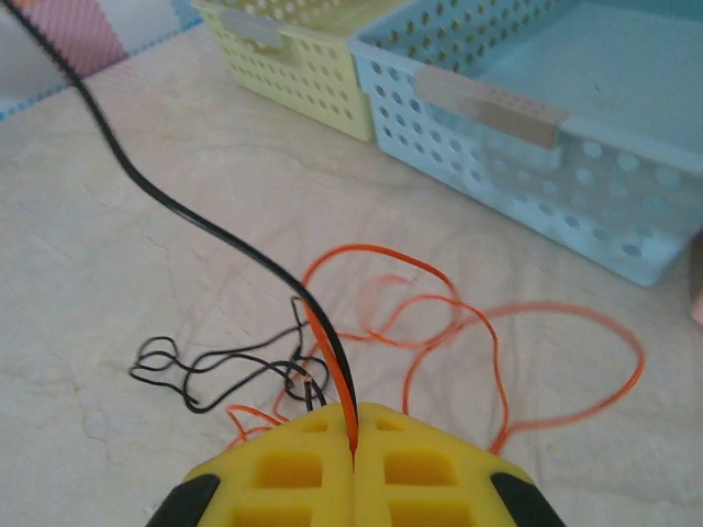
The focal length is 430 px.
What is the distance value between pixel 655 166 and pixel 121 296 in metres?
0.290

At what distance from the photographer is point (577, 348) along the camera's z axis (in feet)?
0.653

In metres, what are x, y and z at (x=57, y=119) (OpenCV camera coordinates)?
(-0.313, -0.158, 0.463)

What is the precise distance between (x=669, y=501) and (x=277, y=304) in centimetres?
19.3

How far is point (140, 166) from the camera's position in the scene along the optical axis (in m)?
0.371

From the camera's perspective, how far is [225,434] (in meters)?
0.204

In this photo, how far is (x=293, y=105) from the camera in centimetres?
36.7

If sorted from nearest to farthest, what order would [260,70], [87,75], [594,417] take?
[594,417], [260,70], [87,75]

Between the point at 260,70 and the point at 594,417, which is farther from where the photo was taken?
the point at 260,70

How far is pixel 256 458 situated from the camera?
6.9 cm

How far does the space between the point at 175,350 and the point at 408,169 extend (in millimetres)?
189

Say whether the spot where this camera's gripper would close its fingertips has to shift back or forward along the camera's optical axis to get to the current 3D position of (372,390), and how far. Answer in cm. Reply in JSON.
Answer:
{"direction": "forward", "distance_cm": 11.2}

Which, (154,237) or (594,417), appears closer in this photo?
(594,417)

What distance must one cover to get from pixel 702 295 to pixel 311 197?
223 mm

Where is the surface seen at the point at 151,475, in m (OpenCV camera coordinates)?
(-0.091, 0.098, 0.198)

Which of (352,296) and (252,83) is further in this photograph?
(252,83)

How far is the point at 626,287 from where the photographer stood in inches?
8.40

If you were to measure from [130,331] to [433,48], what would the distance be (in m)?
0.274

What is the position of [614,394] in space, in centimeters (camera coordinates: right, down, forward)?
(11.5, 5.6, 18.3)

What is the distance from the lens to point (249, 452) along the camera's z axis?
71 mm

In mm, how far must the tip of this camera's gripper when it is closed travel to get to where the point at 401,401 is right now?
112

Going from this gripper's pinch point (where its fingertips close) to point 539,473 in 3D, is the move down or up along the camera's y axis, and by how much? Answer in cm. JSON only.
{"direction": "down", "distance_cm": 4.8}

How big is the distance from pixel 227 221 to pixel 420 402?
183 mm

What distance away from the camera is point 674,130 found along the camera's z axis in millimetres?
270

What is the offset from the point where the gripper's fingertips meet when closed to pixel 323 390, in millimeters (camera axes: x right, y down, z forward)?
(-13, 26, 117)

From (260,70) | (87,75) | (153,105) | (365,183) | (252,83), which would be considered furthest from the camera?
(87,75)

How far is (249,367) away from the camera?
22.5cm
